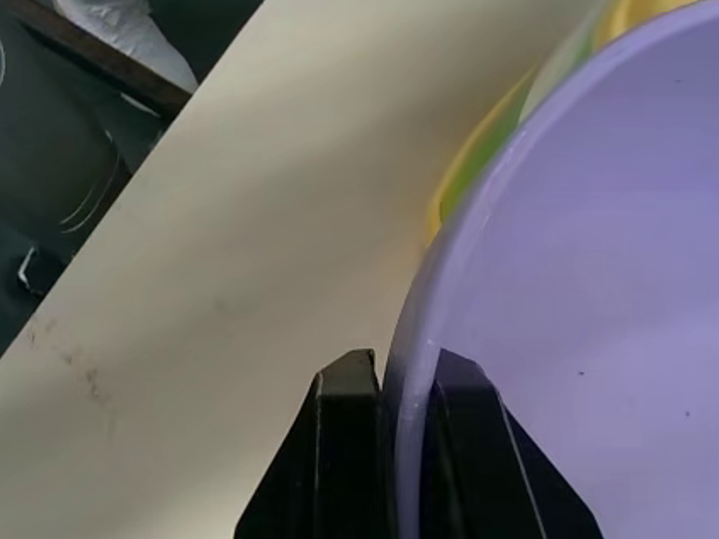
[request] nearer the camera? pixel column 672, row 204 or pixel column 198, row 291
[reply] pixel column 672, row 204
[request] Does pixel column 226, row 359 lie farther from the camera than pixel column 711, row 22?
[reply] yep
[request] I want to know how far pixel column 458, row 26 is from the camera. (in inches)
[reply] 13.0
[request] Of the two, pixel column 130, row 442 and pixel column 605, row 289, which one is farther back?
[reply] pixel column 130, row 442
